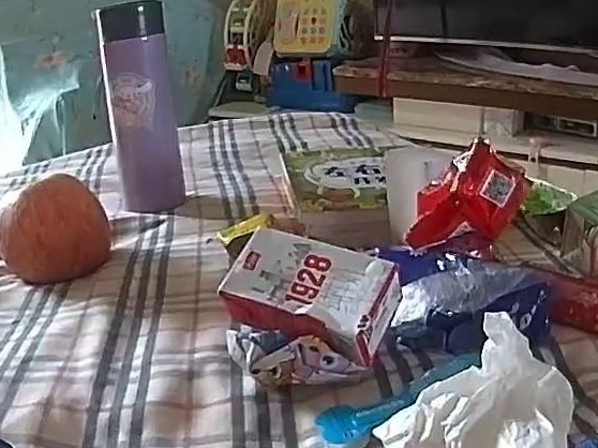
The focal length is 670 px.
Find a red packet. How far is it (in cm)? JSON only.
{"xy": [466, 192], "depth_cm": 38.7}
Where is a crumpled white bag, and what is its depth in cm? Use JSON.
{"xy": [493, 428], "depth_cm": 24.0}
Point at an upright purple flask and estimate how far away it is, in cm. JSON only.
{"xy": [139, 106], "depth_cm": 58.9}
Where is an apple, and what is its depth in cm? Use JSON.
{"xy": [54, 229], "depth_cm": 49.5}
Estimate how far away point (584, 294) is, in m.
0.38
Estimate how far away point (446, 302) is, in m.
0.37
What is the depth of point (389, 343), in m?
0.39
